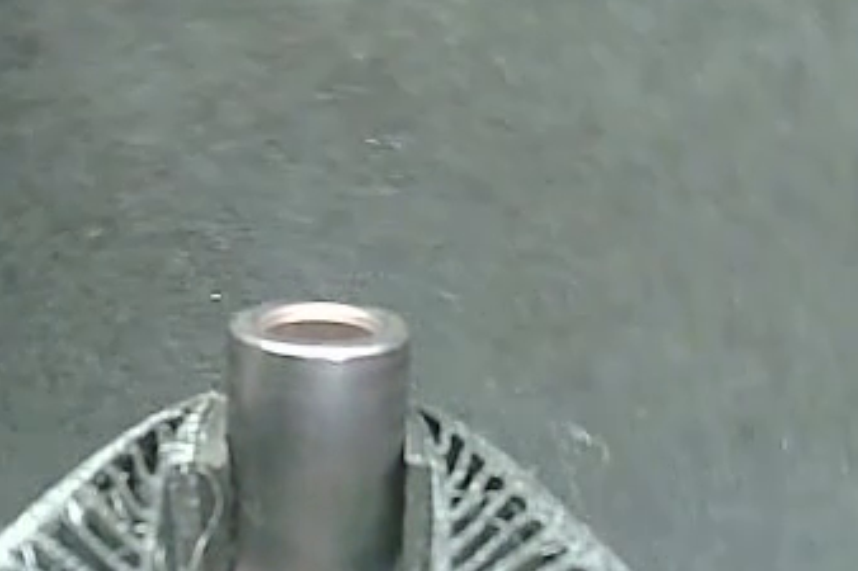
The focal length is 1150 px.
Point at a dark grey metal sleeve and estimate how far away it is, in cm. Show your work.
Position in the image: (321, 427)
Edge pixels: (234, 492), (402, 492)
Apparent size = 402 - 234 = 168 px
True size ≈ 1.7 cm
Distance = focal length × true size / apparent size = 1150 × 1.7 / 168 = 11.6 cm
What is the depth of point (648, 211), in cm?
22.6
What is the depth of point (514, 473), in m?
0.11
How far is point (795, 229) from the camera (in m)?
0.22
